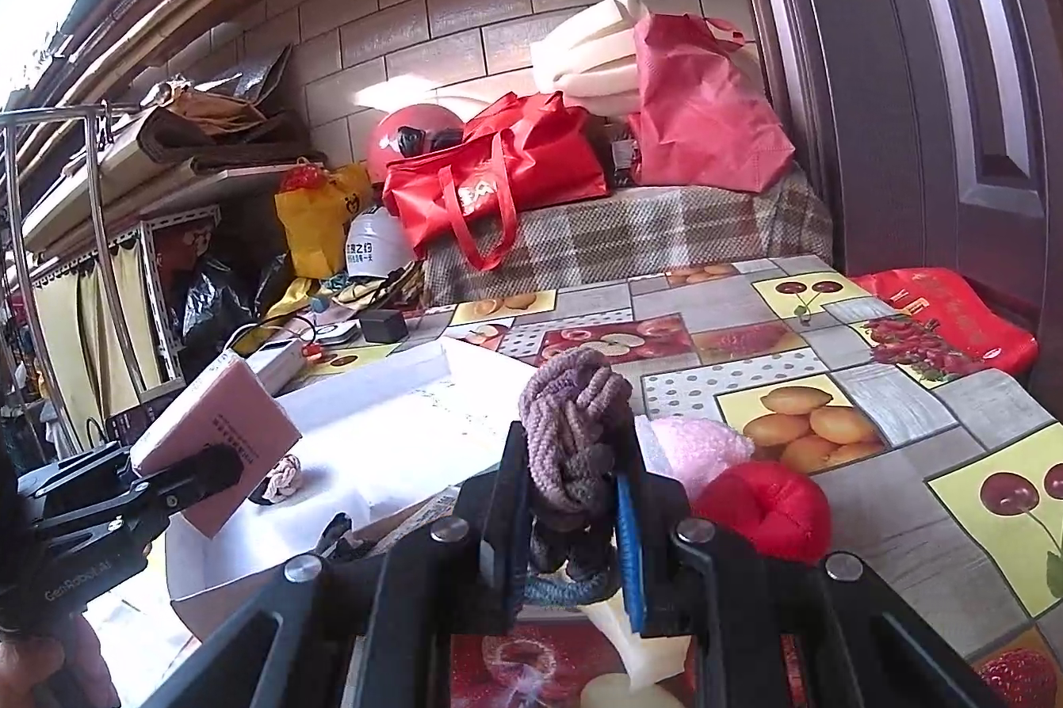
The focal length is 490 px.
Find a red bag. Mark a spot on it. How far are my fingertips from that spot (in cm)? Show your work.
Where the fingertips would meet: at (575, 446), depth ≈ 12.9 cm
Red bag: at (522, 154), depth ≈ 79.8 cm
Ahead = object depth - fingertip depth = 79.8 - 12.9 = 66.9 cm
Right of the fingertips ≈ -8.4 cm
Down from the fingertips ≈ -30.3 cm
Total distance = √(ahead² + right² + down²) = √(66.9² + (-8.4)² + (-30.3)²) = 73.9 cm
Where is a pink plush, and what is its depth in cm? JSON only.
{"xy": [698, 447], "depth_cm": 25.5}
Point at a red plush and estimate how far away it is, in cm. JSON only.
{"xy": [765, 500], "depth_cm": 19.1}
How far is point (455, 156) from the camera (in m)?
0.85
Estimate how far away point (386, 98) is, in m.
1.14
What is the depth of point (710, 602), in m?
0.06
